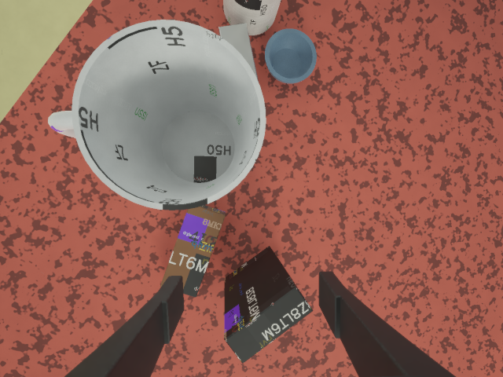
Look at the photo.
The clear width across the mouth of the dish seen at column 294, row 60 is 4.3 cm.
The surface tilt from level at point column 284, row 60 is 0 degrees.
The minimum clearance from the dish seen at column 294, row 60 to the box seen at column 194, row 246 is 14.0 cm.
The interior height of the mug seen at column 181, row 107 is 12.1 cm.
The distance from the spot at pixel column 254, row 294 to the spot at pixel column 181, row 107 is 17.4 cm.
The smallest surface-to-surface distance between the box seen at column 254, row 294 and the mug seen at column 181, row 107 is 8.1 cm.
